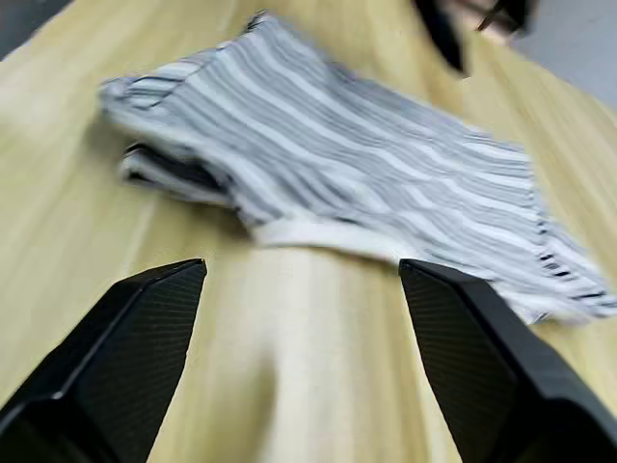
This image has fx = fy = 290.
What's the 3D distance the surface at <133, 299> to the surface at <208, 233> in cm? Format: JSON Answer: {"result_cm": 10.5}
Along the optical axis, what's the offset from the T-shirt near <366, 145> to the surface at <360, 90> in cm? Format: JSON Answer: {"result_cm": 4.7}
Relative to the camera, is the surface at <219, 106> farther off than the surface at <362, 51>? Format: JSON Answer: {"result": false}
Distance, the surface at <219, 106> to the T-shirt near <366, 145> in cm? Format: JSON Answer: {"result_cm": 12.7}
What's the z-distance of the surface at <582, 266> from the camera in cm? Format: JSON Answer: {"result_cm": 26.6}
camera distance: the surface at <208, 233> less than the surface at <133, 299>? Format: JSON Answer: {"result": false}
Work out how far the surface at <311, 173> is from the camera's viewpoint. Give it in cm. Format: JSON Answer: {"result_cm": 20.8}
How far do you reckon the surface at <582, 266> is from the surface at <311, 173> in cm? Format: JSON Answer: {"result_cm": 26.5}
